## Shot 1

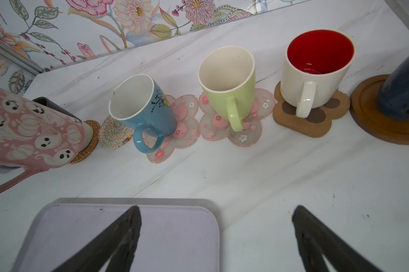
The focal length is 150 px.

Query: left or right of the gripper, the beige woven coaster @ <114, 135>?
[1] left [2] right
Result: 1
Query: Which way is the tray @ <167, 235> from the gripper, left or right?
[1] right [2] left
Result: 2
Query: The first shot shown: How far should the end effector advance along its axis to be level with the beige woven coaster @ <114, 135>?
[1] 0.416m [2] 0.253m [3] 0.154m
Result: 2
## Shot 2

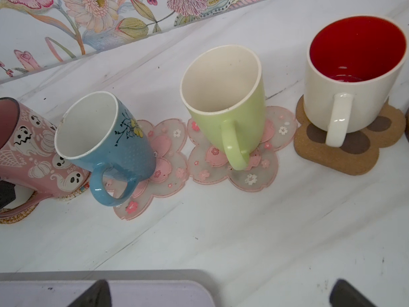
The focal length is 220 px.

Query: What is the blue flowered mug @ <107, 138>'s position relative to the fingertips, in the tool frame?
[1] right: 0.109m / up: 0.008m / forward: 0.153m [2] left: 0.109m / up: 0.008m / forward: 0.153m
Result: 2
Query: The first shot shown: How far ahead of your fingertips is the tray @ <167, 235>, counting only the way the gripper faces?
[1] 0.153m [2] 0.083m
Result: 2
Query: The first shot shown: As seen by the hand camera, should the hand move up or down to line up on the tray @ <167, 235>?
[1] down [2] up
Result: 1
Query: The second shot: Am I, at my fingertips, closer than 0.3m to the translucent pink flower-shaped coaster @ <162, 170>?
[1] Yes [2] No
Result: 1
